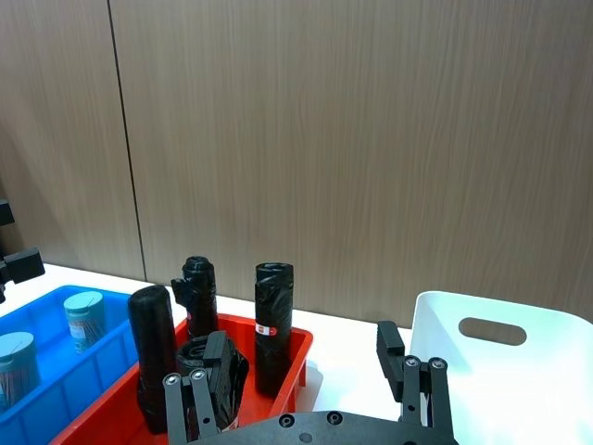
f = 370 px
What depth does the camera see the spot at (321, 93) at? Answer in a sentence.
The distance between the lens and the spot at (321, 93) is 525 mm.
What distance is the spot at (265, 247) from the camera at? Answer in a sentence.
The spot at (265, 247) appears at a camera distance of 641 mm.
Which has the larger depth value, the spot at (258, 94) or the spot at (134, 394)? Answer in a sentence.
Given the spot at (258, 94) and the spot at (134, 394), the farther one from the lens is the spot at (258, 94).
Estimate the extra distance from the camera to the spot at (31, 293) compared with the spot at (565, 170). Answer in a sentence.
The camera's distance to the spot at (31, 293) is greater than its distance to the spot at (565, 170) by 255 mm.
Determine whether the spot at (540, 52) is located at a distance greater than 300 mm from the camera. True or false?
true
